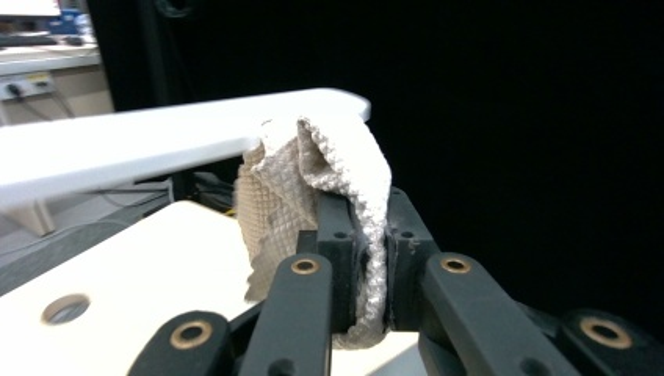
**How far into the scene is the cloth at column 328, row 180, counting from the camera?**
~99 mm

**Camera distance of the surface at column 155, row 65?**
~1301 mm

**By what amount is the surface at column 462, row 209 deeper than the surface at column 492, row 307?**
~1020 mm

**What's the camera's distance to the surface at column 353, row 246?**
~80 mm

